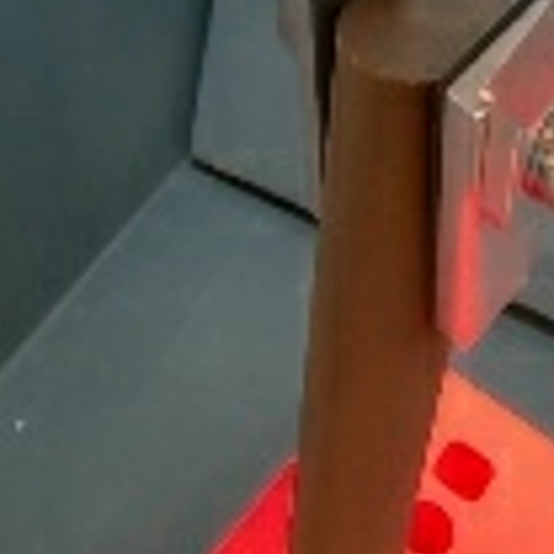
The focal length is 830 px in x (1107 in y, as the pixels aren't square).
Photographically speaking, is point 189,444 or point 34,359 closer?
point 189,444

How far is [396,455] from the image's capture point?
6.05 inches

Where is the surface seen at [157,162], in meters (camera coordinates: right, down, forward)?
(-0.060, -0.043, 0.446)

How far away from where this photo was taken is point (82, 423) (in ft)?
1.14

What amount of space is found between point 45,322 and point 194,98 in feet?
0.44

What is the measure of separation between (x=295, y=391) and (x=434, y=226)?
0.24 m

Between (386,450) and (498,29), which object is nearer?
(498,29)

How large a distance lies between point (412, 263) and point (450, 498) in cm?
15.2

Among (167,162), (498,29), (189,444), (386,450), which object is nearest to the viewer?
(498,29)

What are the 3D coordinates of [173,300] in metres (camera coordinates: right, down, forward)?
(-0.047, 0.009, 0.397)

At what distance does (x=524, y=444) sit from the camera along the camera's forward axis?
0.28 m

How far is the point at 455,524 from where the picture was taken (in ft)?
0.86

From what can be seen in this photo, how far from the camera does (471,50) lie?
120 millimetres

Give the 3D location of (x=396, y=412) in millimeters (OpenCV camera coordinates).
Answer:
(22, 18, 147)

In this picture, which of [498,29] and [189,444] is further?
[189,444]

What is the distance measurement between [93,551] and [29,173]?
13.0 cm

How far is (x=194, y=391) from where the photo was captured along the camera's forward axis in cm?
36.2

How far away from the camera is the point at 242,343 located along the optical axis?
383 millimetres

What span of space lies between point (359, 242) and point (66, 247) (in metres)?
0.28

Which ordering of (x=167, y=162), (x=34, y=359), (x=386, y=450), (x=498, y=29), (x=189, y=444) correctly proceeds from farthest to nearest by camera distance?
(x=167, y=162) > (x=34, y=359) > (x=189, y=444) > (x=386, y=450) > (x=498, y=29)

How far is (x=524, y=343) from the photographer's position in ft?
1.29

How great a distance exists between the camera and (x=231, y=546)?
253mm

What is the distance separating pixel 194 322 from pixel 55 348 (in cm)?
6.1
